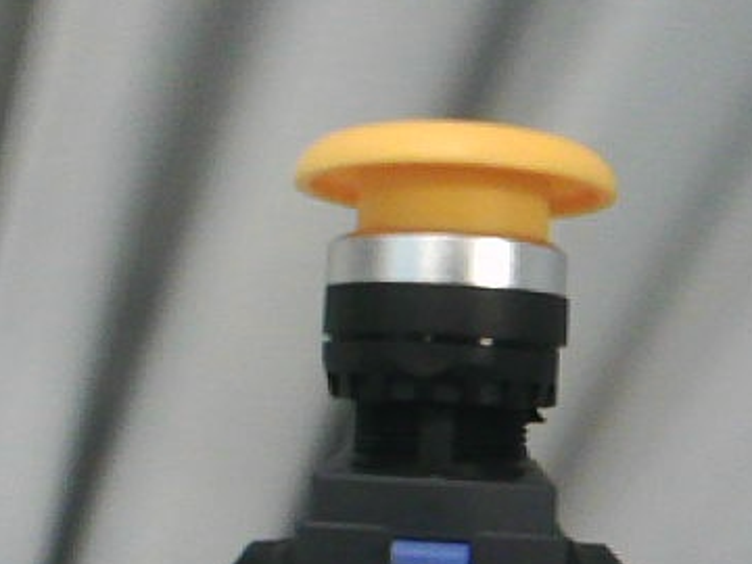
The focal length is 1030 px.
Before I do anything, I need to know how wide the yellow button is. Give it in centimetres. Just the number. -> 1.1
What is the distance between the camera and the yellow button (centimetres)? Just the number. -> 11.0
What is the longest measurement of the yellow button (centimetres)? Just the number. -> 3.6
